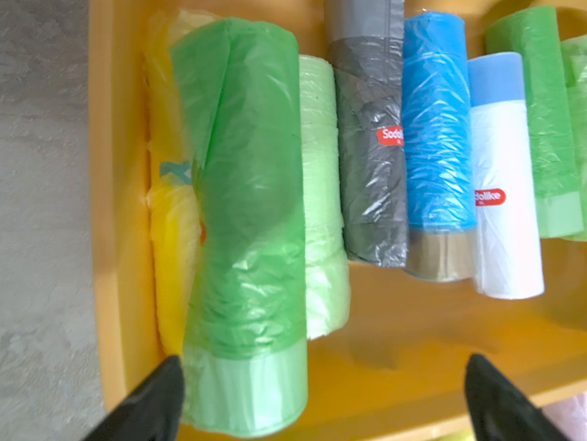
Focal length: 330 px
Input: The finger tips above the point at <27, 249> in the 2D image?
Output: no
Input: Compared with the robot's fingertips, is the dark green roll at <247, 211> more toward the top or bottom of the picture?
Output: top
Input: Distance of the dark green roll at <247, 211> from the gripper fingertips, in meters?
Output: roughly 0.058 m
